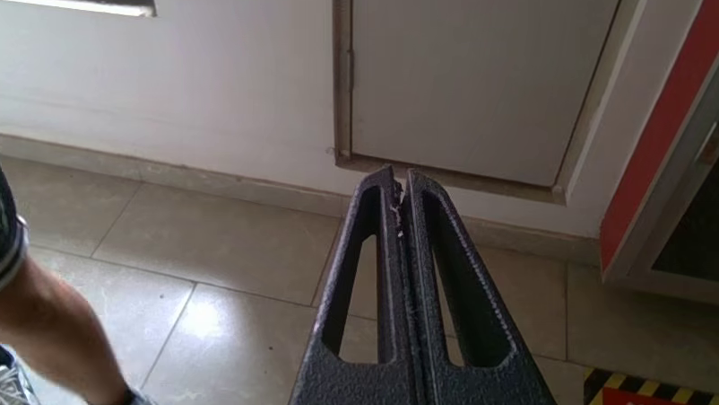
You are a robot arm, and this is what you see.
The distance from the floor at (x=220, y=261) to the surface at (x=264, y=144) is 0.3 meters.
From where the picture was taken, the floor at (x=220, y=261) is about 1.5 meters away.
Looking through the camera, the surface at (x=229, y=333) is about 1.3 meters away.
The surface at (x=651, y=225) has a depth from the camera of 1.1 meters.
The camera is separated from the surface at (x=400, y=66) by 1.3 meters.
From where the picture was taken, the surface at (x=264, y=144) is about 1.5 meters away.
Between the surface at (x=322, y=242) and the surface at (x=671, y=283), the distance is 0.8 meters.
Looking through the camera, the surface at (x=671, y=283) is about 1.2 meters away.
